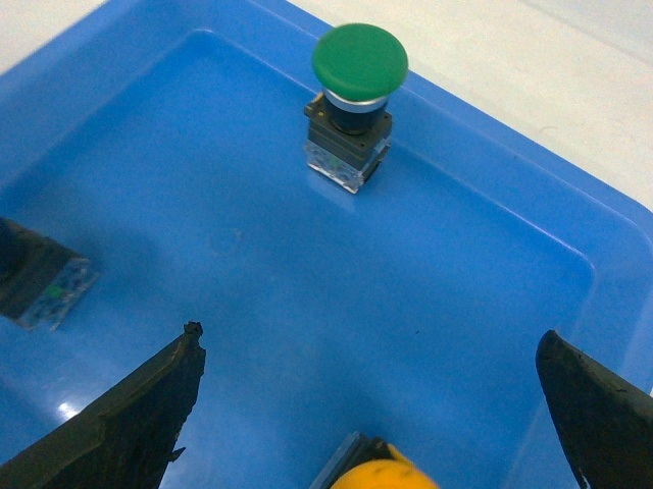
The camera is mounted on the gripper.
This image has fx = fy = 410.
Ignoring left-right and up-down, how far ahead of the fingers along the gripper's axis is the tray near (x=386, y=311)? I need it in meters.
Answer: 0.086 m from the fingertips.
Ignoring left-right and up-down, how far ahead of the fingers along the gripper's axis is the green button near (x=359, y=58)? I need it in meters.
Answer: 0.104 m from the fingertips.
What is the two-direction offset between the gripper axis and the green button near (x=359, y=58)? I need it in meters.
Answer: Move the gripper 0.001 m to the left and 0.058 m up.
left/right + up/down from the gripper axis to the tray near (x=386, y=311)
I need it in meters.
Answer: In the tool frame, pointing the fingers straight at the tray near (x=386, y=311) calls for a shift of 0.015 m to the right and 0.055 m down.
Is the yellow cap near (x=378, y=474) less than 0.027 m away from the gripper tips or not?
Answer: nope
